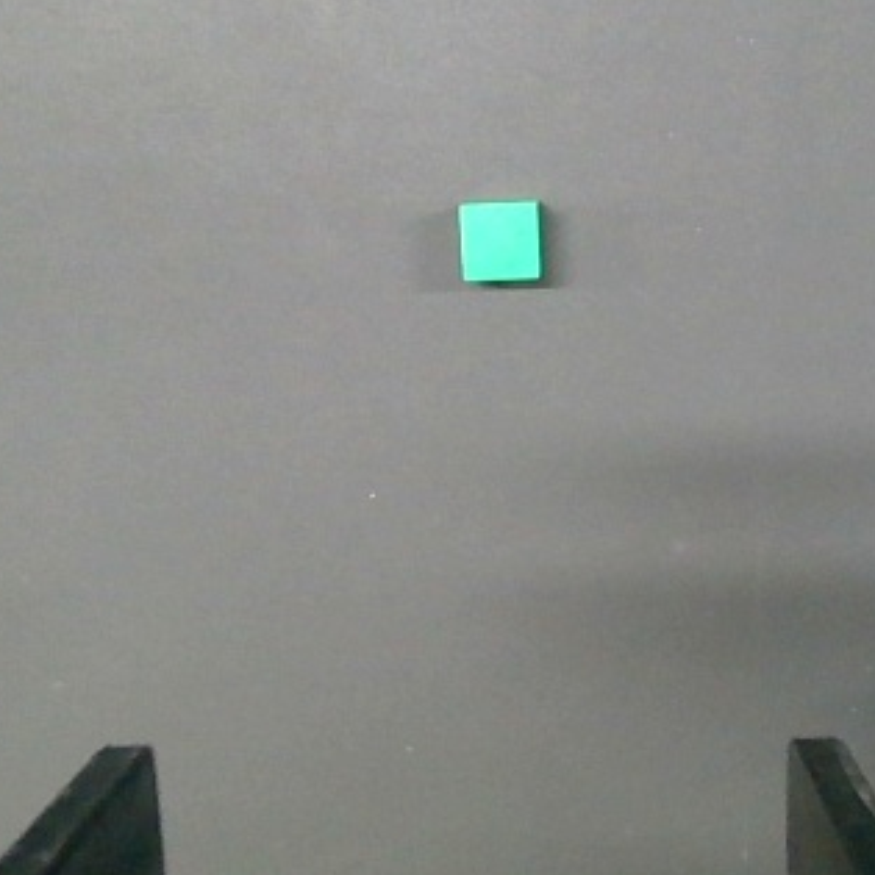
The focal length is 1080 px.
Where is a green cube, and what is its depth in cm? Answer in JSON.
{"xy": [501, 229], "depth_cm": 49.2}
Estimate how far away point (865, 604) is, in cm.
55.4
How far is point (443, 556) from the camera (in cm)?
55.4
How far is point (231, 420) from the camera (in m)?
0.543
